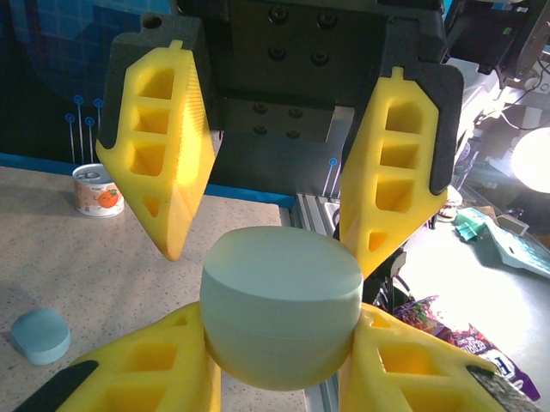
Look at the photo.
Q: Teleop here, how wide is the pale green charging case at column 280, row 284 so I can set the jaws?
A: Approx. 3.5 centimeters.
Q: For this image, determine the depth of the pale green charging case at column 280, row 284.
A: Approx. 6.9 centimeters.
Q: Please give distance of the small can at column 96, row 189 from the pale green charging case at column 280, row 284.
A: Approx. 52.3 centimeters.
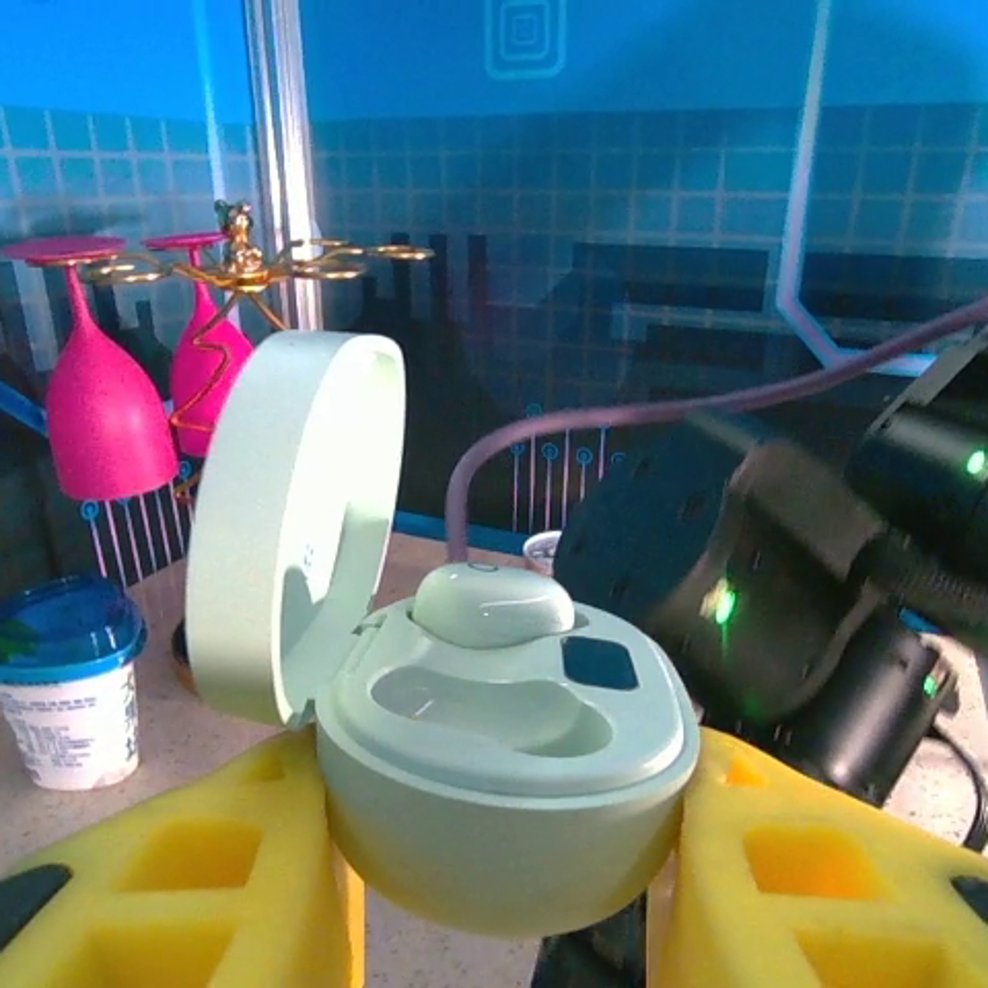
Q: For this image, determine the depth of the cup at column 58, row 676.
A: Approx. 44.2 centimeters.
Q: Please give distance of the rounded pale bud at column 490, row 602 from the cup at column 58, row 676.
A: Approx. 43.4 centimeters.
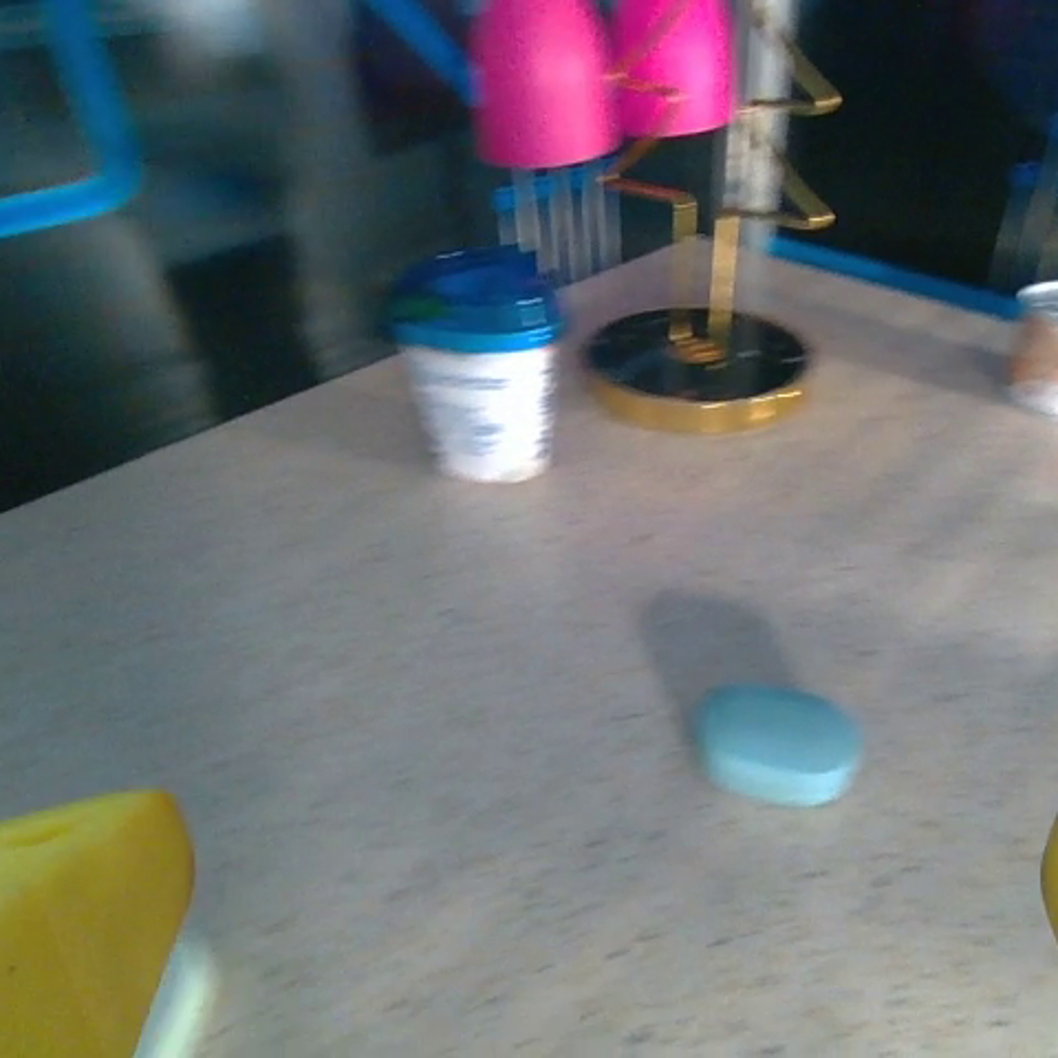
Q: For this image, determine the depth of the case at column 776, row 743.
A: Approx. 31.0 centimeters.
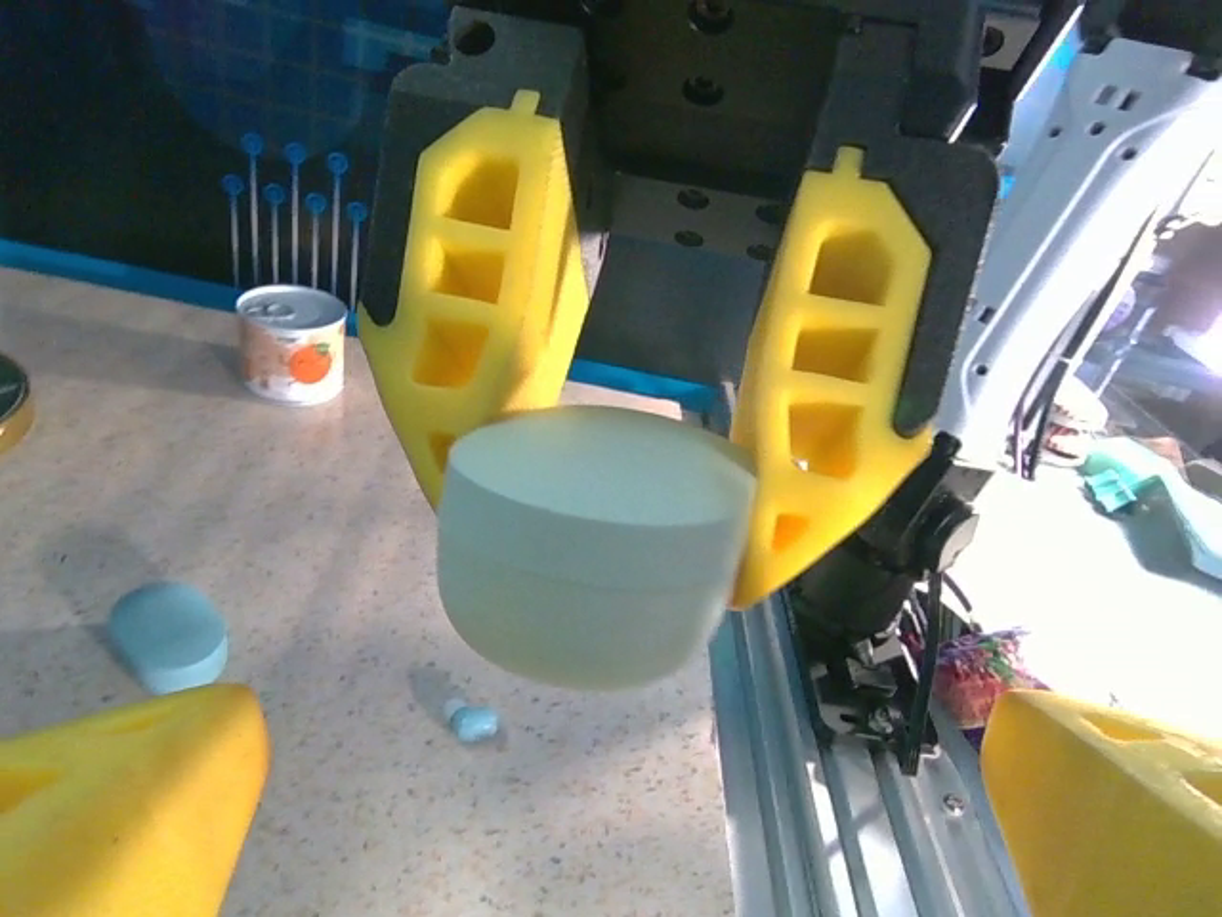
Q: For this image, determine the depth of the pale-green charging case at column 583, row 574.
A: Approx. 8.2 centimeters.
